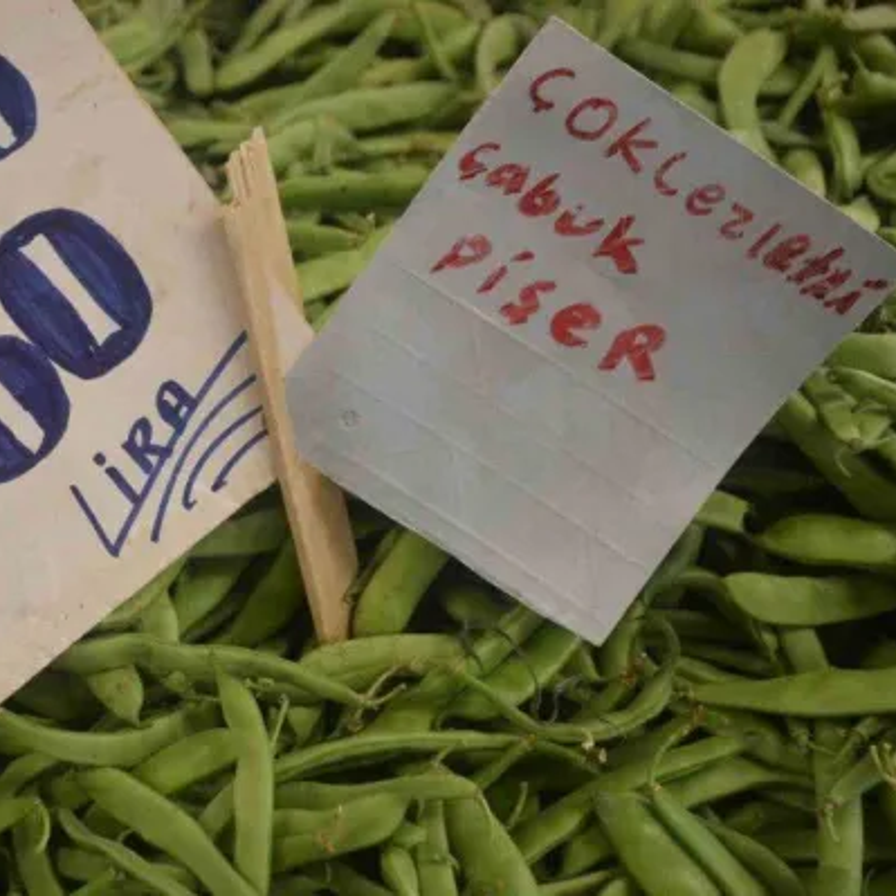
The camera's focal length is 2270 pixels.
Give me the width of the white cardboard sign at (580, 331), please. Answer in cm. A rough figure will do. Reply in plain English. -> The breadth of the white cardboard sign at (580, 331) is about 18 cm.
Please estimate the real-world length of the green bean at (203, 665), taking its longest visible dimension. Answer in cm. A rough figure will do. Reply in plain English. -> Physically, the green bean at (203, 665) is about 11 cm in length.
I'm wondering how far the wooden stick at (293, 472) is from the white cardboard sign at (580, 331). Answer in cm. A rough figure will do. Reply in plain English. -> Going straight from the white cardboard sign at (580, 331) to the wooden stick at (293, 472) covers 12 cm.
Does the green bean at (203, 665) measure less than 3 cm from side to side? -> Yes
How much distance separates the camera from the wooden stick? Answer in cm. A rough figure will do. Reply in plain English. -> The wooden stick appears at a camera distance of 87 cm.
